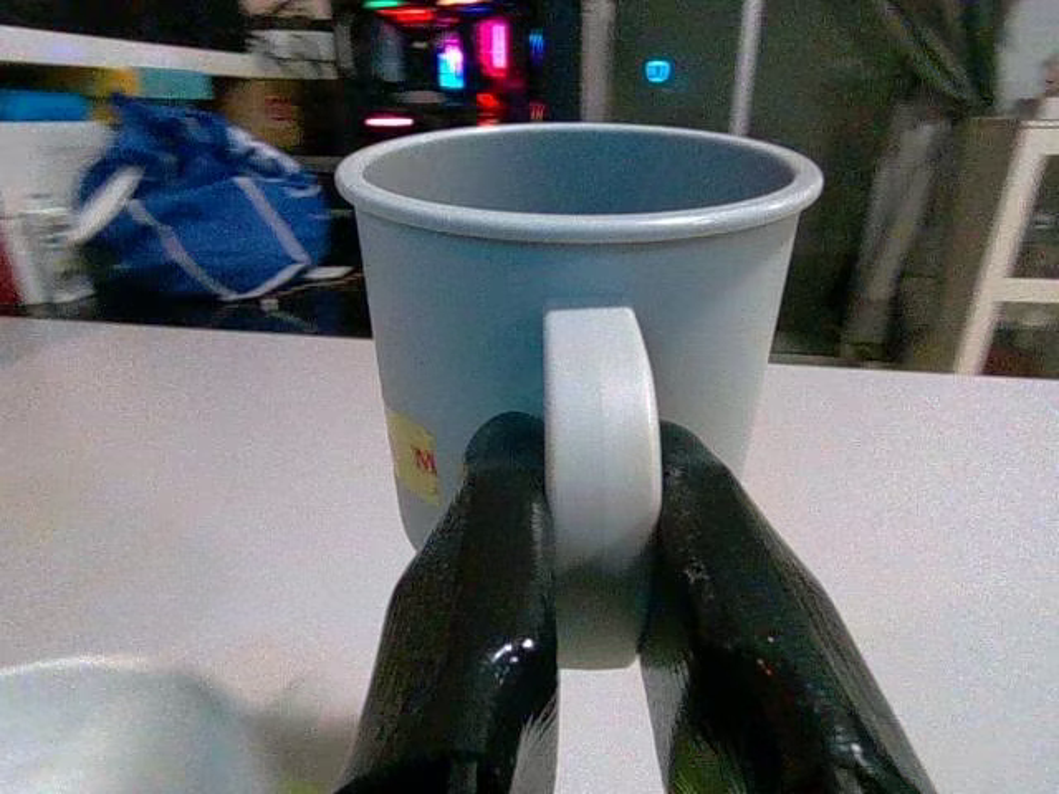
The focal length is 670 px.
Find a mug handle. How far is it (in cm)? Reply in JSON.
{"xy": [601, 406], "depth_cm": 7.3}
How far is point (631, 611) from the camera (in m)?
0.074
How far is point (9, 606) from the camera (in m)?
0.315
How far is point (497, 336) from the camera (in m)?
0.102
